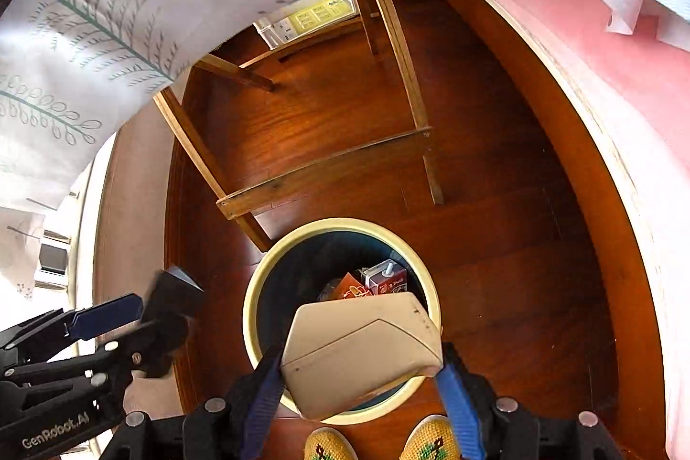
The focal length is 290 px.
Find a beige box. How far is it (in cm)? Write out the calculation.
Location: (365, 344)
Endpoints: (281, 375), (430, 317)
Size in pixels = √((430 − 281)² + (375 − 317)²) = 160 px
Actual size ≈ 5.9 cm
Distance from the camera = focal length × actual size / size in pixels = 290 × 5.9 / 160 = 10.7 cm
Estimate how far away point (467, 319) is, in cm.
53.3
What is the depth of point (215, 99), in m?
0.85
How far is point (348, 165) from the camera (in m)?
0.45
